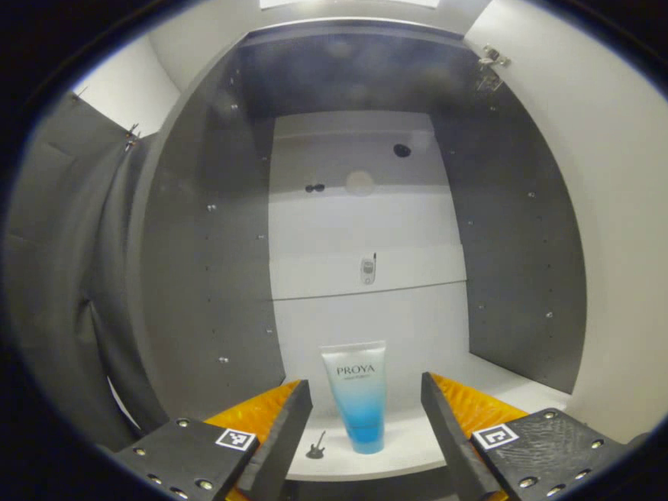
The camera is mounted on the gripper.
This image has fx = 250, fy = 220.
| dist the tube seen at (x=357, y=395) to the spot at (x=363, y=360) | 37 millimetres |
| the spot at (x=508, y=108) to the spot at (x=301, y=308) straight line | 481 millimetres |
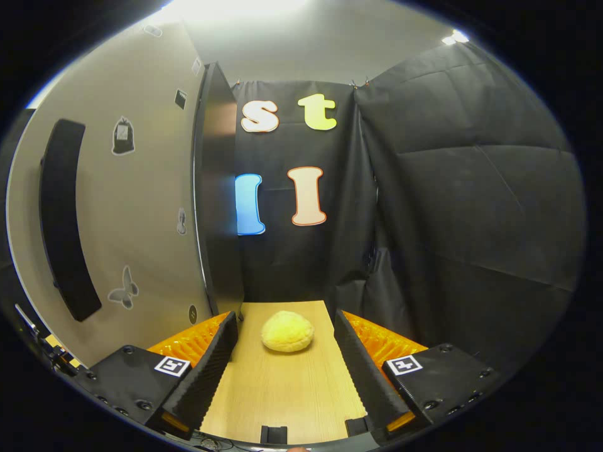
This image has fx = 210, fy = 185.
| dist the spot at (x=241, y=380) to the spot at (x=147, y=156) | 541 millimetres |
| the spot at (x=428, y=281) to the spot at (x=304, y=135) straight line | 836 millimetres |
